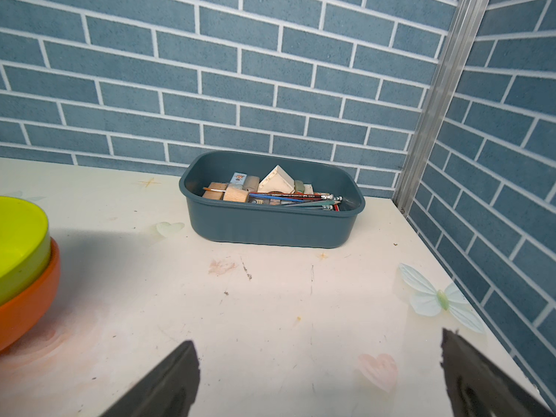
Query: What's the forward offset of the plain orange bowl near <23, 310> from the fingertips along the tool axis in inches?
Result: roughly 2.3 inches
Query: Q: lateral offset of the plain orange bowl near <23, 310> from the end effector's fingertips. (Unit: inches)
Result: left: 7.9 inches
